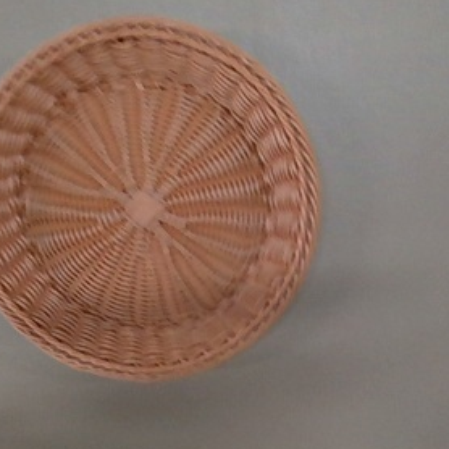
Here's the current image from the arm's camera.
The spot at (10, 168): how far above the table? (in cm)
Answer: 2.9 centimetres.
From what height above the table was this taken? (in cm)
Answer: 57.3 centimetres.
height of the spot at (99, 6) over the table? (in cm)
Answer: 0.0 centimetres.
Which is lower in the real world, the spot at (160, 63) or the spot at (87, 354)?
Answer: The spot at (160, 63).
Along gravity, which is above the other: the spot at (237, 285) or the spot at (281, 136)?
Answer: The spot at (281, 136).
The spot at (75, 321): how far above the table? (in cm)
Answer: 2.7 centimetres.
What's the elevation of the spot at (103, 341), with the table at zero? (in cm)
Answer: 3.4 centimetres.
